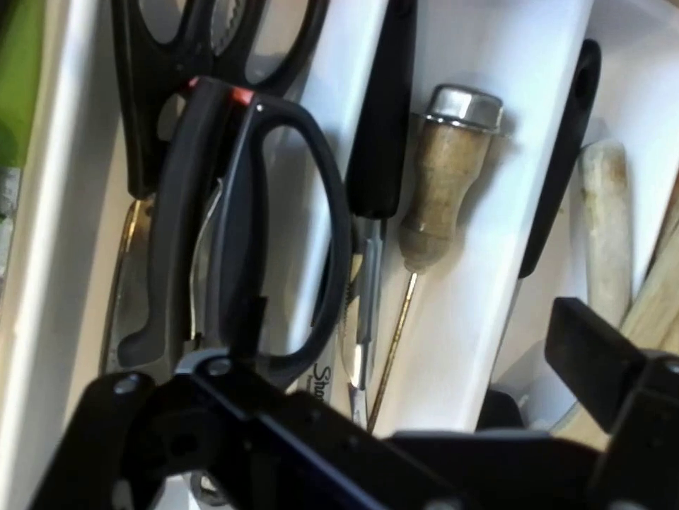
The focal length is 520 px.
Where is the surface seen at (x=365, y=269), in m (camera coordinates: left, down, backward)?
(-0.012, 0.007, -0.239)

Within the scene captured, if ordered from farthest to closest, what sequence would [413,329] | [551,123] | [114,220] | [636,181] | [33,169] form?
[636,181], [413,329], [551,123], [114,220], [33,169]

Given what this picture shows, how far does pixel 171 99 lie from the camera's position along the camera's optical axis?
176mm

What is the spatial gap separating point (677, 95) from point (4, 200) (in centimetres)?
31.5

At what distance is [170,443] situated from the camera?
0.362 feet

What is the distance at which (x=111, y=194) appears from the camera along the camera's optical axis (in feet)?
0.63

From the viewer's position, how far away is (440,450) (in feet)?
0.30

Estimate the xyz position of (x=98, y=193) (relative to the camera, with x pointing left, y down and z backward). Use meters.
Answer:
(0.089, -0.023, -0.187)

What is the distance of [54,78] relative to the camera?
0.15 m

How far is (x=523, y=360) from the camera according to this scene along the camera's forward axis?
31.6 cm

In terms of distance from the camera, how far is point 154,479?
0.356 ft

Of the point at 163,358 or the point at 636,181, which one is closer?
the point at 163,358

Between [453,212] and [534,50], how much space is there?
0.08 m

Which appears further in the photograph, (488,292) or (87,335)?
(488,292)

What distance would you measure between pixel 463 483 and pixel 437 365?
0.578 feet

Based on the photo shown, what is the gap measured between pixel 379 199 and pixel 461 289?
62 millimetres

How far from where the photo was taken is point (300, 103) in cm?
21.2

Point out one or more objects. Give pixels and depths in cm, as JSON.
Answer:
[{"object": "wooden-handled pick", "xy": [445, 178], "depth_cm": 23.0}]
